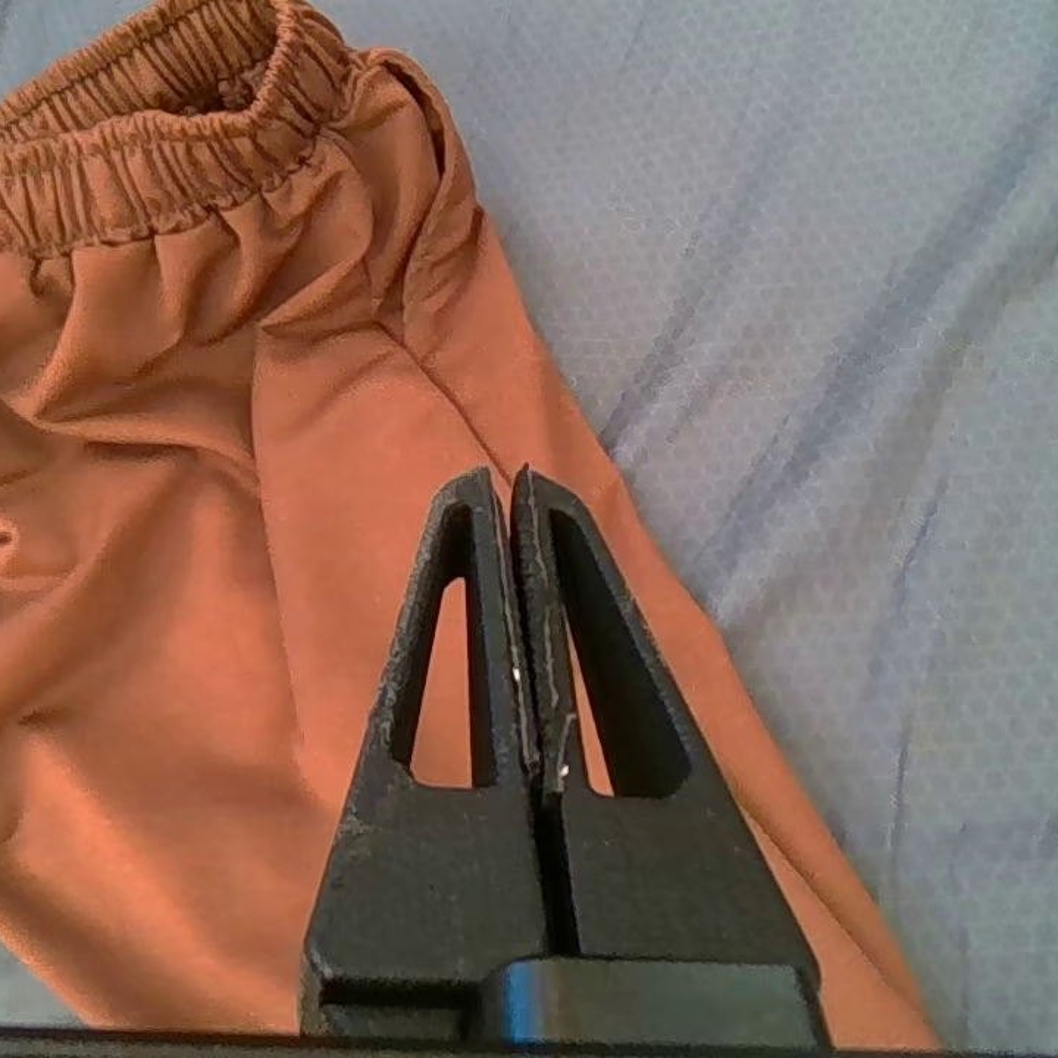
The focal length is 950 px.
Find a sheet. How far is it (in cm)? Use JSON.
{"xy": [929, 240], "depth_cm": 33.1}
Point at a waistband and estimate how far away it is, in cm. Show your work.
Location: (172, 119)
Edges: (74, 54), (177, 228)
Apparent size = √((177 − 74)² + (228 − 54)²) = 202 px
Physical size ≈ 6.9 cm
Depth = focal length × physical size / apparent size = 950 × 6.9 / 202 = 32.5 cm
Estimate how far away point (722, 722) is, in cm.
28.5
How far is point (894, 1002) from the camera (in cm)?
25.0
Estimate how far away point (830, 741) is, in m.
0.291
